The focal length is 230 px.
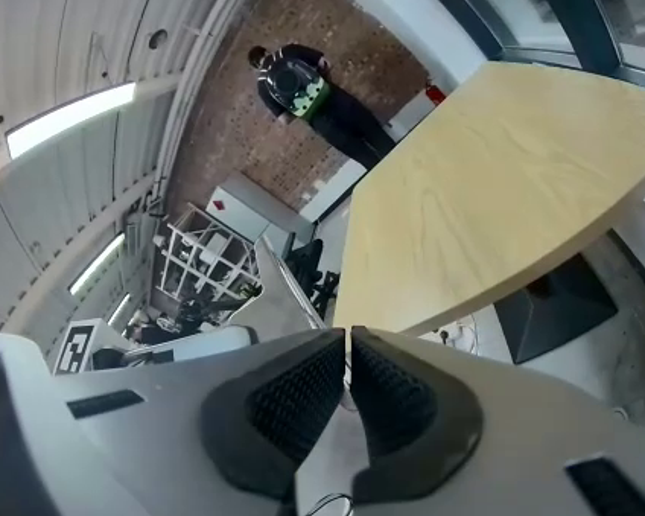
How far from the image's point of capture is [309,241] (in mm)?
3453

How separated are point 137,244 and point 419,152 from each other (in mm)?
5608

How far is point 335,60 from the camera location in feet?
6.399

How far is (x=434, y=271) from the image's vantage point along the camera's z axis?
1.008 ft

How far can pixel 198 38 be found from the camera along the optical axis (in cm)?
160.6

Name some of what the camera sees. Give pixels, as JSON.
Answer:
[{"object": "person", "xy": [309, 98]}]

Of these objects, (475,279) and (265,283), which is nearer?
(265,283)

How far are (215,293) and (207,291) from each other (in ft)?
0.678

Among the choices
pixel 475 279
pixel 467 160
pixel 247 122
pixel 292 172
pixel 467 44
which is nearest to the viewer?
pixel 475 279

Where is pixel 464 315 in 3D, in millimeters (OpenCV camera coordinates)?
(173, 78, 257)

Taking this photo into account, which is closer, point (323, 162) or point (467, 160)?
point (467, 160)

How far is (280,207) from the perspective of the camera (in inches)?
136.14

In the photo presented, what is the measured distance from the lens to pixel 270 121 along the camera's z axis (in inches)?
103.43

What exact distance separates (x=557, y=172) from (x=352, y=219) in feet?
1.784

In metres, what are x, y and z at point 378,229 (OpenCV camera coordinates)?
(0.128, -0.065, 0.517)

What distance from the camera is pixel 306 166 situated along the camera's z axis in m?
3.039

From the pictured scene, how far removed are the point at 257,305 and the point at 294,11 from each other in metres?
2.987

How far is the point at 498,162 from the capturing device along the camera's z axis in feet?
0.910
